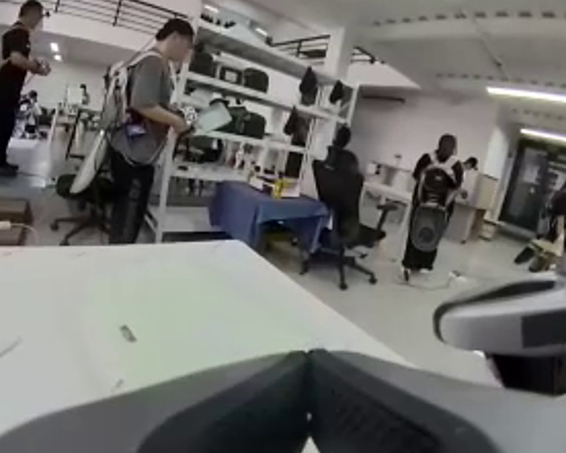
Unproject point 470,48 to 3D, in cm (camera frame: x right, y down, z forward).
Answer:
(250.5, -236.9, 334.5)

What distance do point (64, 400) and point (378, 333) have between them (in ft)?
6.525

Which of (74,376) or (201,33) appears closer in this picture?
(74,376)

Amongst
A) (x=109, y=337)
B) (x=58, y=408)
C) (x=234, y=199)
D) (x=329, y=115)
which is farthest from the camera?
(x=329, y=115)

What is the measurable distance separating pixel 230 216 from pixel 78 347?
1903mm

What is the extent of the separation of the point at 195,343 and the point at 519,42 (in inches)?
171.42

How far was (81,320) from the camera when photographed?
1.519ft

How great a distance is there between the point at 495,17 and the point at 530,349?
3.822 metres

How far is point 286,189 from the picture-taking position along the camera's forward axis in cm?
227.2

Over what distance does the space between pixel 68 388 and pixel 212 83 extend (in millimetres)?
2459

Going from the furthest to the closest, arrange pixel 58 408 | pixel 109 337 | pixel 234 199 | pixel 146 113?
1. pixel 234 199
2. pixel 146 113
3. pixel 109 337
4. pixel 58 408

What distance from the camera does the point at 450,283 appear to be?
312.6 cm

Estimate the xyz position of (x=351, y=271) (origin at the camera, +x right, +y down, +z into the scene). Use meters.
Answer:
(0.665, 0.444, 2.960)

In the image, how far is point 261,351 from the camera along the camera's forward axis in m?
0.507

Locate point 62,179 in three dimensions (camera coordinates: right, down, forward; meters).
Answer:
(-1.756, -0.351, 2.170)

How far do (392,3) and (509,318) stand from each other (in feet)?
12.937

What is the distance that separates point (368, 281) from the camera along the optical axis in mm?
2788

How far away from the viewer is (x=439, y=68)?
14.683 ft

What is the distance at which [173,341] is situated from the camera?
19.04 inches

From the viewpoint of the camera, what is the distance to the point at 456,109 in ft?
15.876

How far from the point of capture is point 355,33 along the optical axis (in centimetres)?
365.3

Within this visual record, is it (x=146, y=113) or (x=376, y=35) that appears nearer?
(x=146, y=113)

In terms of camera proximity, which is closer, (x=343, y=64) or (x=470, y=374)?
(x=470, y=374)
